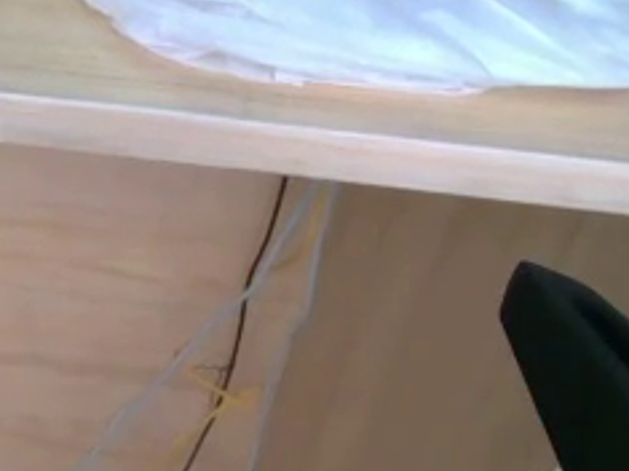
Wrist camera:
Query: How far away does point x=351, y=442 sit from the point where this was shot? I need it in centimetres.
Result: ~73.2 cm
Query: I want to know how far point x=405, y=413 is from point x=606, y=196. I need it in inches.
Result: ~14.4 in
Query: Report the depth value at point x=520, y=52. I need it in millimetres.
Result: ~309 mm
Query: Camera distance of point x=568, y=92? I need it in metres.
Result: ~0.332 m
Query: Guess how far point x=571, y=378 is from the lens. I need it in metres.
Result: ~0.126 m
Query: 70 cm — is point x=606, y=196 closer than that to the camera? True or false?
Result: true
